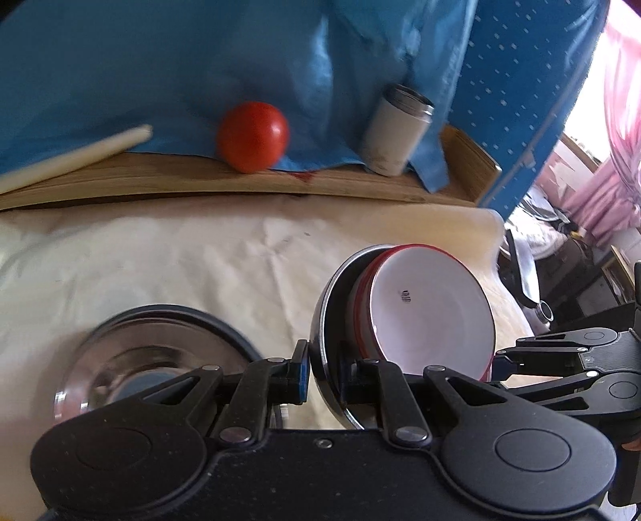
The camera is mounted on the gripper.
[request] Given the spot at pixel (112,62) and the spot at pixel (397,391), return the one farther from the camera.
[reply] The spot at pixel (112,62)
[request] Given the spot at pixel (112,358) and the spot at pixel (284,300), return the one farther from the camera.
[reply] The spot at pixel (284,300)
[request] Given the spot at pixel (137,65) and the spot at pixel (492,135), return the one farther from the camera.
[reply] The spot at pixel (492,135)
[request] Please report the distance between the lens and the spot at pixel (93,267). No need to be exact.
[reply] 23 cm
